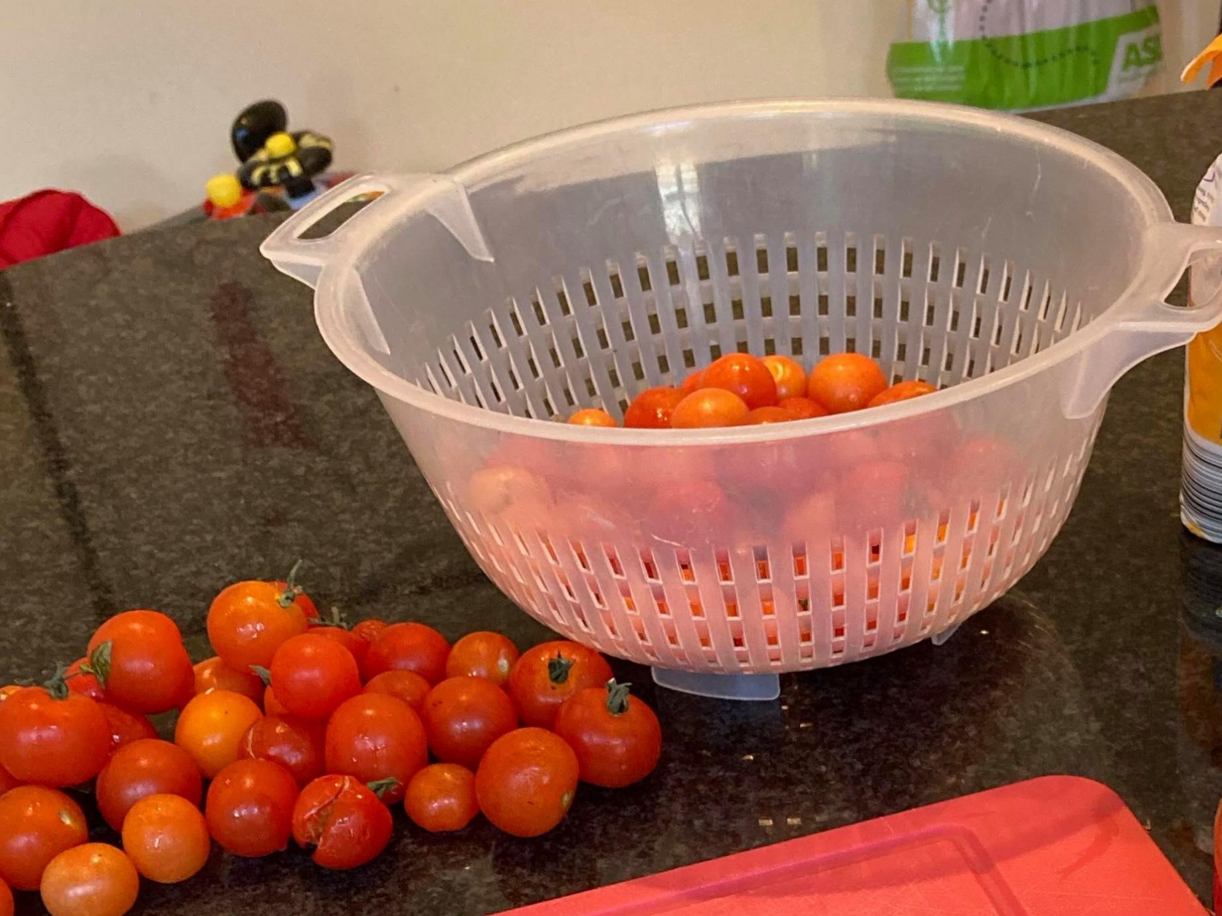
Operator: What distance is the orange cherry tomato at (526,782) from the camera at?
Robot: Around 76.4 cm.
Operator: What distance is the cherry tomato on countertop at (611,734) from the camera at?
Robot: Around 78.1 cm.
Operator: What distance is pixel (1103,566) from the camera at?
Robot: Around 87.7 cm.
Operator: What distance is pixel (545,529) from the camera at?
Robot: Around 75.8 cm.
